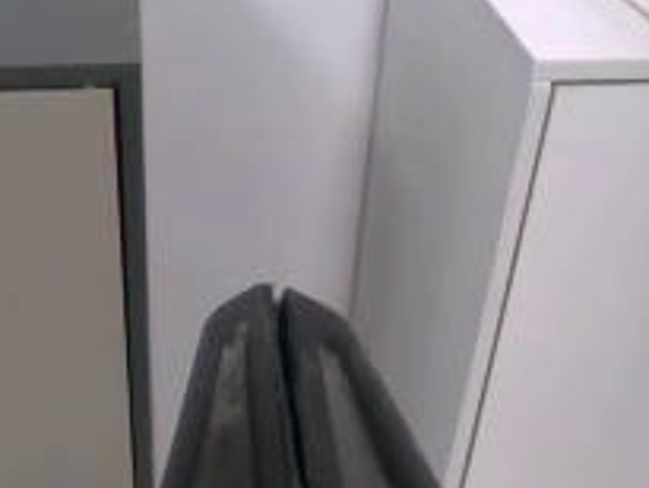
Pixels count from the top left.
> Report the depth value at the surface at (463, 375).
22.9 in
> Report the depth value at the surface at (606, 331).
22.4 in
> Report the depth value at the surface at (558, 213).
20.8 in
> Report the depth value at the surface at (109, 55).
19.0 in
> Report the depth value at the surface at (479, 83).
22.0 in
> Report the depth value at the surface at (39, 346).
20.6 in
